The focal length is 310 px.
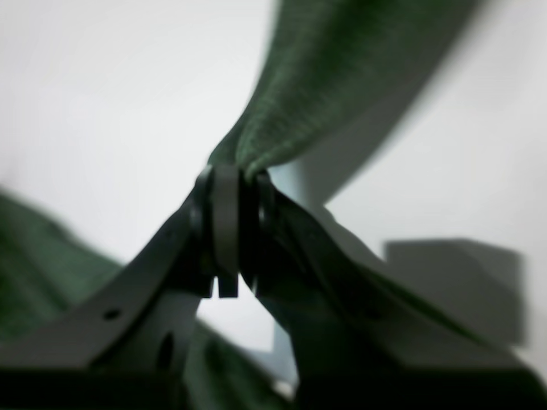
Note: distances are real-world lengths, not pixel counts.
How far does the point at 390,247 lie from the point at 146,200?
0.499 ft

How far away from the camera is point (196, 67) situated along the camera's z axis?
18.3cm

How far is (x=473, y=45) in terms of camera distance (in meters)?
0.123

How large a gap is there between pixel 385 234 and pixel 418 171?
0.030 metres

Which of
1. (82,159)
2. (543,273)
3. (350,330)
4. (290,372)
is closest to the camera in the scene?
(350,330)

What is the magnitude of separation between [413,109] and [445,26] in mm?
33

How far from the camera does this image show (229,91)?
0.173 meters

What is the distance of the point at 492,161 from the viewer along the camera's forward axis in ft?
0.397

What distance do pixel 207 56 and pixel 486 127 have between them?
14.4 centimetres

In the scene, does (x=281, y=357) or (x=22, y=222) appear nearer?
(x=281, y=357)

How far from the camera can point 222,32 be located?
17.4cm

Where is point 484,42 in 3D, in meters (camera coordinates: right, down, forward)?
(0.080, -0.061, 0.122)

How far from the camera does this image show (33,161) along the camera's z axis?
0.269m

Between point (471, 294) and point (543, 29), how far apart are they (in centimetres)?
10.0

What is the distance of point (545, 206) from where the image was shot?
0.114m

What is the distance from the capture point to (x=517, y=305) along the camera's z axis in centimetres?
11.8

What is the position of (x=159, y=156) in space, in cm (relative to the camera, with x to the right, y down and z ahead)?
(-7.4, -3.1, 19.9)

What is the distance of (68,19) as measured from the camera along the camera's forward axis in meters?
0.237

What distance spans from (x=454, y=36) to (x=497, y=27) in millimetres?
14

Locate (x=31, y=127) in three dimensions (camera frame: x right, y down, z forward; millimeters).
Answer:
(-219, -70, 269)

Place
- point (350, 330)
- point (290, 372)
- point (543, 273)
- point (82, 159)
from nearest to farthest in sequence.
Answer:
point (350, 330) → point (543, 273) → point (290, 372) → point (82, 159)

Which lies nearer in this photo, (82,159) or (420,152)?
(420,152)
